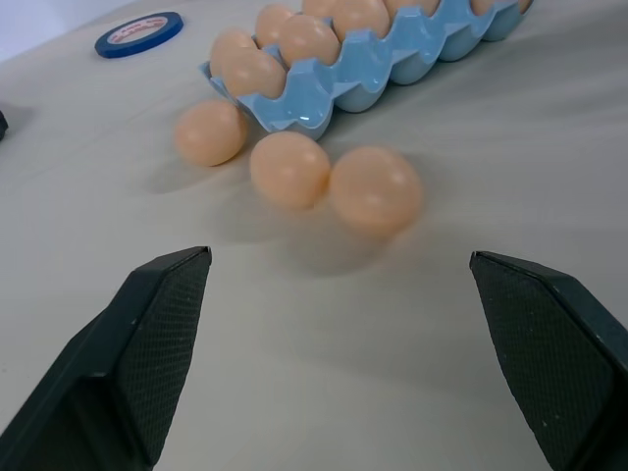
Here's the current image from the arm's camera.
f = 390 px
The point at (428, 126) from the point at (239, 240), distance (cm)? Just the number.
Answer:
13.6
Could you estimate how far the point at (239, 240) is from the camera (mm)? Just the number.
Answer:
202
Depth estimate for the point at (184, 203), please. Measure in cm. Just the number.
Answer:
23.8
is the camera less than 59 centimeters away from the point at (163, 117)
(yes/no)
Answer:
Yes.
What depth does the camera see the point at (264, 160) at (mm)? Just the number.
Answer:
201
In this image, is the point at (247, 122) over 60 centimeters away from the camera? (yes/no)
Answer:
No.
